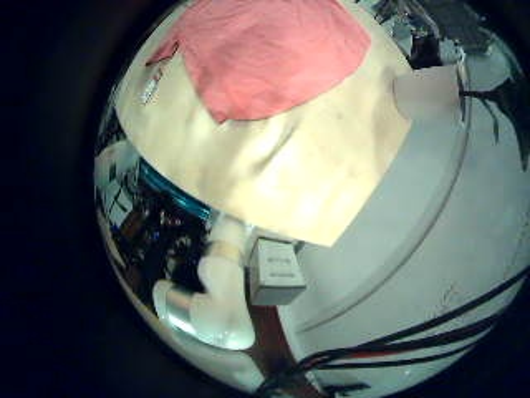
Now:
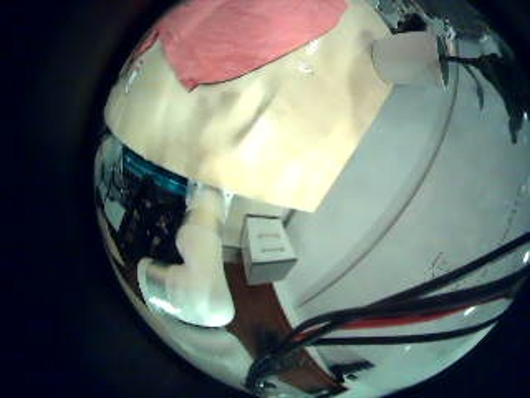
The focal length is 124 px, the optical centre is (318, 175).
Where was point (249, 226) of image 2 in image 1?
[260, 248]
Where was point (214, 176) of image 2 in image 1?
[239, 209]
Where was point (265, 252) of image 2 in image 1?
[274, 277]
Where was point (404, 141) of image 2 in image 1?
[423, 172]
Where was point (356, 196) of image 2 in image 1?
[373, 228]
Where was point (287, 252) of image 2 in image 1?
[297, 279]
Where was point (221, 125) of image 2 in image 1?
[249, 162]
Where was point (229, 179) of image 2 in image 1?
[253, 213]
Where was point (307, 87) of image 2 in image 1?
[333, 128]
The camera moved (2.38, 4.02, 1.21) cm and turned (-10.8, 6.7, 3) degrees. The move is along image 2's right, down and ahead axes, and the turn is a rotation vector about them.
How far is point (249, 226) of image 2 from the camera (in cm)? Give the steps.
In image 1: (260, 248)
Lens distortion: too large to triangulate
Depth by eye ≈ 104.1 cm
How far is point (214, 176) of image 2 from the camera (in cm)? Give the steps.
In image 1: (239, 209)
Lens distortion: too large to triangulate
Depth by eye ≈ 24.1 cm
